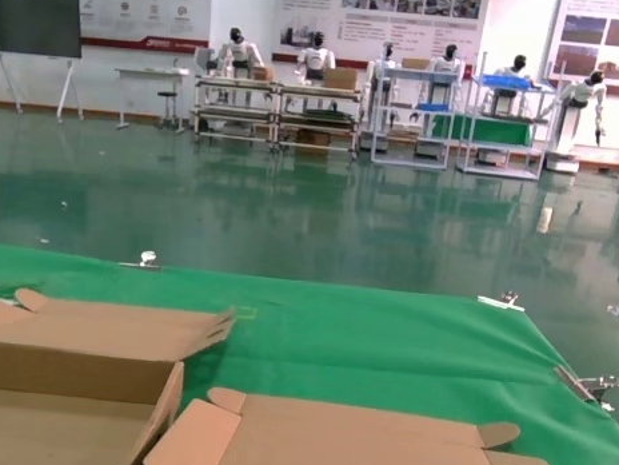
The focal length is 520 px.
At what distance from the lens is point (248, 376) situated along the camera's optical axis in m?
0.574

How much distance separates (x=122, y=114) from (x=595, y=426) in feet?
21.486

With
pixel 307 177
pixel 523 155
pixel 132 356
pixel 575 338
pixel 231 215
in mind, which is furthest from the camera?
pixel 523 155

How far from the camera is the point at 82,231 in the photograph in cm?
317.1

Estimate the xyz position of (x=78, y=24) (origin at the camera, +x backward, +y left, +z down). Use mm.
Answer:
(-5896, 2602, -2329)

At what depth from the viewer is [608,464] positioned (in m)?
0.485

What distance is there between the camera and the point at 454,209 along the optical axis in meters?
4.420

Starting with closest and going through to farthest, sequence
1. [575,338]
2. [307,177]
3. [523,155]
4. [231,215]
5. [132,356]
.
[132,356]
[575,338]
[231,215]
[307,177]
[523,155]

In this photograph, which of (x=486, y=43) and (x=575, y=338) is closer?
(x=575, y=338)

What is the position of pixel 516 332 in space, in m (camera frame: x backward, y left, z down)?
(-0.755, -0.299, 0.144)

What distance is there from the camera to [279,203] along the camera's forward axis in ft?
13.349

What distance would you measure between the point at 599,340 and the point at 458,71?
364.8 cm

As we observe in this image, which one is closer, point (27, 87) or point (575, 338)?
point (575, 338)

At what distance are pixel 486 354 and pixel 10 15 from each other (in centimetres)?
685.0

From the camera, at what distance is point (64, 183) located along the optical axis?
401.9cm

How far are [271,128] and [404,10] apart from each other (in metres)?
1.992

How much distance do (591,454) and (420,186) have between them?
4.623 m

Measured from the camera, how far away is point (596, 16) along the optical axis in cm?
582.6

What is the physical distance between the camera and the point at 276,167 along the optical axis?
17.069 feet

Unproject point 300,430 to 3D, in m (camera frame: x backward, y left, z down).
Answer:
(-0.465, 0.008, 0.180)

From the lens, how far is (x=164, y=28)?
5992 mm

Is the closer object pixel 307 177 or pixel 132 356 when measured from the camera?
pixel 132 356

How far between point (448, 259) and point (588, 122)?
145.59 inches
